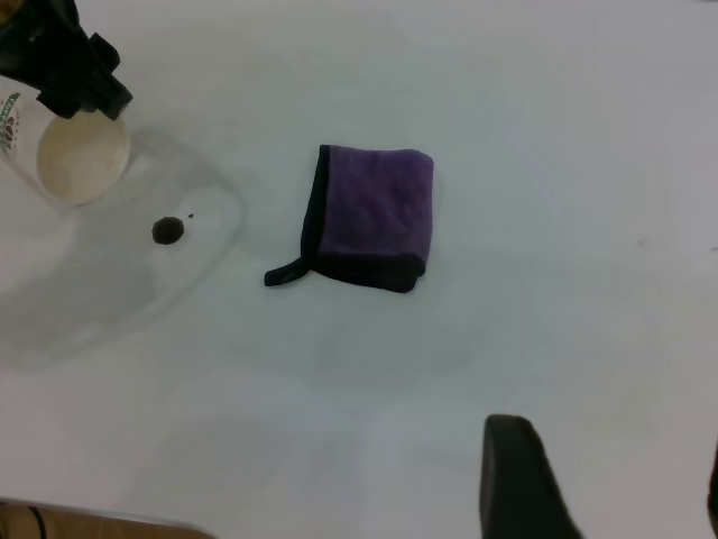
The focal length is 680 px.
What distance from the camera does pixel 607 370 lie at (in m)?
0.502

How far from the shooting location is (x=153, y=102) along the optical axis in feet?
2.116

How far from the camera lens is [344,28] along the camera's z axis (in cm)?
68.9

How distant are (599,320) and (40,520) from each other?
423 mm

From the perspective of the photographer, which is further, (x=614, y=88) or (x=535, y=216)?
(x=614, y=88)

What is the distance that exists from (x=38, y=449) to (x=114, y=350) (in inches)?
3.33

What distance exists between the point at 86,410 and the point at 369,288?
22.7 cm

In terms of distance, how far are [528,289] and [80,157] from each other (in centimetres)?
39.5

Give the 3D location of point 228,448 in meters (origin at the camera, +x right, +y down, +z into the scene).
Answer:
(-0.087, 0.121, 0.480)

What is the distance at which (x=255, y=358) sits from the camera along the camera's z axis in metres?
0.513

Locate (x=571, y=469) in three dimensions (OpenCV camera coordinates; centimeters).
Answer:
(14.8, 13.2, 46.7)

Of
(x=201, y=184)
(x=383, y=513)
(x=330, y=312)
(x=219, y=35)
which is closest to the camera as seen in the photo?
(x=383, y=513)

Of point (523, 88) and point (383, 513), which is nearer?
point (383, 513)

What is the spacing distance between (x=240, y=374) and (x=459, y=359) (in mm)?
163

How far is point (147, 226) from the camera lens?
0.575 m

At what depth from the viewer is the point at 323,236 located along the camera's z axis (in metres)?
0.544

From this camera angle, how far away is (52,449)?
0.482 meters

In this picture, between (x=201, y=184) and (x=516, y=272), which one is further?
(x=201, y=184)

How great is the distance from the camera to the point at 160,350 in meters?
0.518

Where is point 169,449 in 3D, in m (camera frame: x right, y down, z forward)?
(-0.128, 0.122, 0.480)

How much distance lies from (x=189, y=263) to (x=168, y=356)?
0.268ft

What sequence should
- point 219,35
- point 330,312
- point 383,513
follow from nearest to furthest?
point 383,513, point 330,312, point 219,35

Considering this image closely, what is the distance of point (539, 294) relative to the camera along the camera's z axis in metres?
0.534
